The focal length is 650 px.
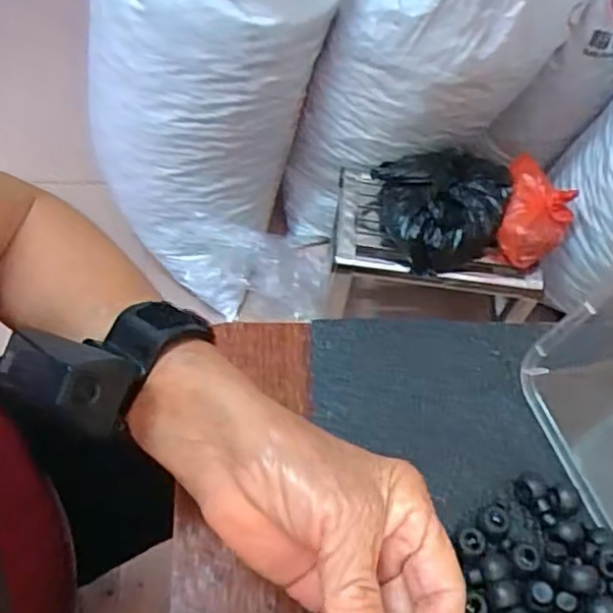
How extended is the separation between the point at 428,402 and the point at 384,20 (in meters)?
0.584

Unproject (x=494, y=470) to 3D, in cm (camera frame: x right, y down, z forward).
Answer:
(10.9, 9.5, 37.2)

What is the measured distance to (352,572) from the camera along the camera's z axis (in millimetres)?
231

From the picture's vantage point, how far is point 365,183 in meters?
0.979

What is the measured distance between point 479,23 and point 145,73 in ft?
1.327

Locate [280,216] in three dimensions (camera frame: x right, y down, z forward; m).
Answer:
(-0.047, -0.160, 1.155)

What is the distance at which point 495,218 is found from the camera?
0.887 m

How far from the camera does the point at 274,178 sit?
1.006 meters

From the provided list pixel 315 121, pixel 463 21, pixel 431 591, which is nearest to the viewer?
pixel 431 591

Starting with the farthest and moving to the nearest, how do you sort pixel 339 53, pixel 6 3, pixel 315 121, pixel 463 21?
pixel 6 3 → pixel 315 121 → pixel 339 53 → pixel 463 21

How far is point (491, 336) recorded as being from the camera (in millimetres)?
421

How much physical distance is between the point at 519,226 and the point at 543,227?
0.098 feet

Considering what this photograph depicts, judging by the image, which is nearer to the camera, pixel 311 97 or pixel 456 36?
pixel 456 36

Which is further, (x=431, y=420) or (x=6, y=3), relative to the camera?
(x=6, y=3)

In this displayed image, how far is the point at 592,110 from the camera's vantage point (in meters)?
0.967

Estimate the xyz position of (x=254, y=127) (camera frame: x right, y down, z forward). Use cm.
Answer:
(-7.0, -24.2, 88.4)

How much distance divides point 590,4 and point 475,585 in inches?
30.24

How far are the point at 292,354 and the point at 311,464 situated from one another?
0.170m

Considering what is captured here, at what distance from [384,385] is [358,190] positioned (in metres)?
0.660

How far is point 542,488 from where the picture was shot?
0.351 meters

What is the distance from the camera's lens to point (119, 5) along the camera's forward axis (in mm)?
781

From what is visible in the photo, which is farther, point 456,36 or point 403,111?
point 403,111

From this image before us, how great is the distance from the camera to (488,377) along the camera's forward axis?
402 mm
